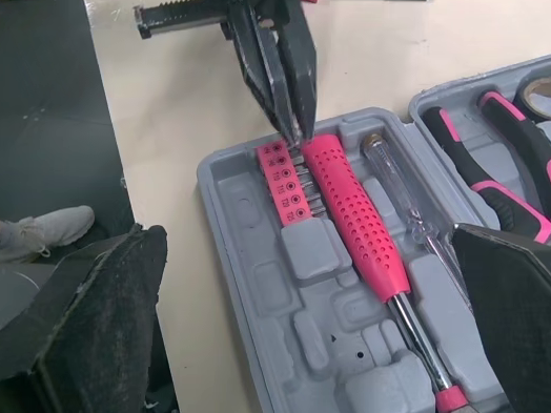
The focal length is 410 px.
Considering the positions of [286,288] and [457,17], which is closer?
[286,288]

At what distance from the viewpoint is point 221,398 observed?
173 millimetres

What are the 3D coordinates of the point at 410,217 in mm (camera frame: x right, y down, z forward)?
(67, 5, 205)

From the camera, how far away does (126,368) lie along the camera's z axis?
0.070m

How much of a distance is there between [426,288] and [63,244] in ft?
3.911

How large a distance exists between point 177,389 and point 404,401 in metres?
0.094

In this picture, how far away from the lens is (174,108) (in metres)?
0.272

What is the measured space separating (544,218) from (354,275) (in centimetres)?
9.6

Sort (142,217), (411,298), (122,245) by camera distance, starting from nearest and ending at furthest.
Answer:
(122,245)
(411,298)
(142,217)

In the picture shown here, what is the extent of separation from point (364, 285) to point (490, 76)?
156mm

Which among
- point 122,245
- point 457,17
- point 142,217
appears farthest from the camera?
point 457,17

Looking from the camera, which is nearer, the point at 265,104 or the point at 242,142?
the point at 265,104

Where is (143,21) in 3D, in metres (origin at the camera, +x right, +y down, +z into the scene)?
(-0.064, -0.090, 0.204)

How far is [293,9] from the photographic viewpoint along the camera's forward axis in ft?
0.620

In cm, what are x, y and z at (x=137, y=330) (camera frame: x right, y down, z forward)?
(-2.6, 2.3, 7.7)

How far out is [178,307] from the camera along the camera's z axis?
198mm

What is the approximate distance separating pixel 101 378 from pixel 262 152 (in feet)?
0.582

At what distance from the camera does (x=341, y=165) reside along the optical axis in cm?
22.2

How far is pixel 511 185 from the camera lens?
0.218 metres

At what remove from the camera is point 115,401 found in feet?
0.213

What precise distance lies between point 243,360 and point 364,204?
0.095 metres

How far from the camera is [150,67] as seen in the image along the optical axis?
0.977 feet

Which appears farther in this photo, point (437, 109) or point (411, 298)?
point (437, 109)
